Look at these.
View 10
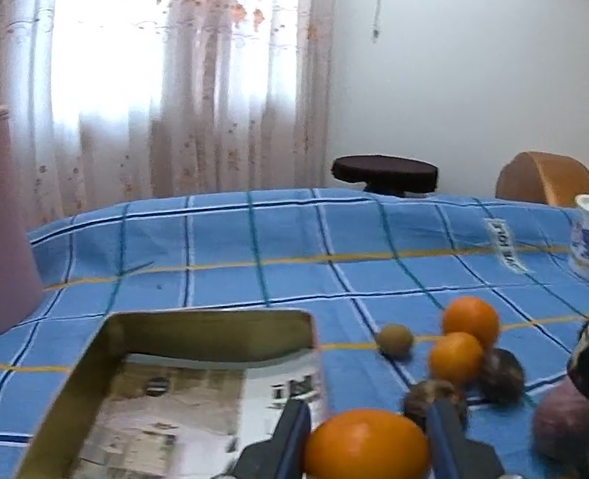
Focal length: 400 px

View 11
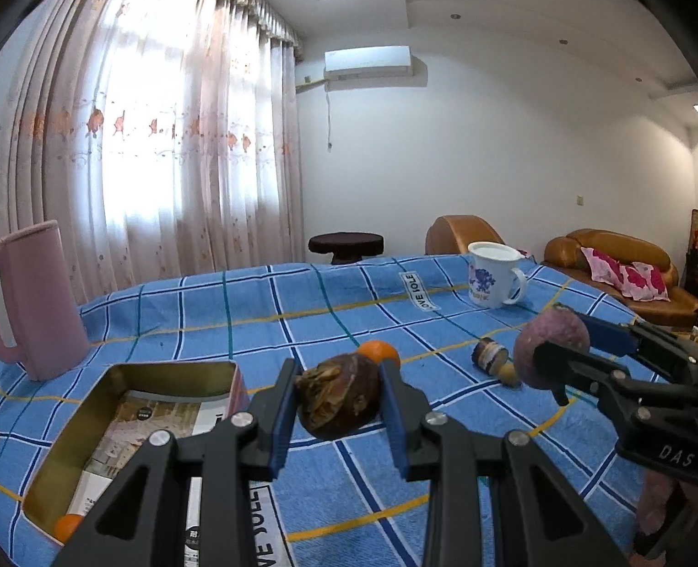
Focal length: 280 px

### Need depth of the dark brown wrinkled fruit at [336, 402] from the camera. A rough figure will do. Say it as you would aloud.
Ten centimetres

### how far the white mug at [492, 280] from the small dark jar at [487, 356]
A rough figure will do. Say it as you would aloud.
Twenty centimetres

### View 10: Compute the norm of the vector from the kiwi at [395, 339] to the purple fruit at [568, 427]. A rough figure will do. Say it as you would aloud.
Fourteen centimetres

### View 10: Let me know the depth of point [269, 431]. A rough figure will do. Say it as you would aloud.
Twenty-one centimetres

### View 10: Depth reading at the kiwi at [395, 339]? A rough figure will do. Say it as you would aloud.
Twenty-eight centimetres

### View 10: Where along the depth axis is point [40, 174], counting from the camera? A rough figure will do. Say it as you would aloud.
Ninety-one centimetres

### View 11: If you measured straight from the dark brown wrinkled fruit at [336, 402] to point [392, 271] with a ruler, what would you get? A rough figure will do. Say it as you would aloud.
Forty centimetres

